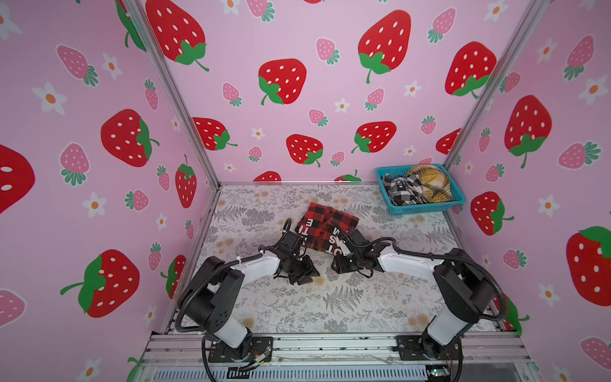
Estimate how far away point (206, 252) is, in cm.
98.2
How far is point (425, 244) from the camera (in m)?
1.002
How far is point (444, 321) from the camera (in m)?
0.574
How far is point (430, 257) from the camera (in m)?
0.533
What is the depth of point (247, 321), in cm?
81.4
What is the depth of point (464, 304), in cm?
45.9
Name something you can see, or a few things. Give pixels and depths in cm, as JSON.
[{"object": "black white plaid shirt", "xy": [407, 190], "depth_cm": 107.2}, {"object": "aluminium base rail frame", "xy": [491, 357], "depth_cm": 74.3}, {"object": "teal plastic basket", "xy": [458, 198], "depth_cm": 106.3}, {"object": "yellow plaid shirt", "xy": [435, 185], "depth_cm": 108.4}]
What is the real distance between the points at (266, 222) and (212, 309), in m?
0.644
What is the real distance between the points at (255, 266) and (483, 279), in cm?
50.9
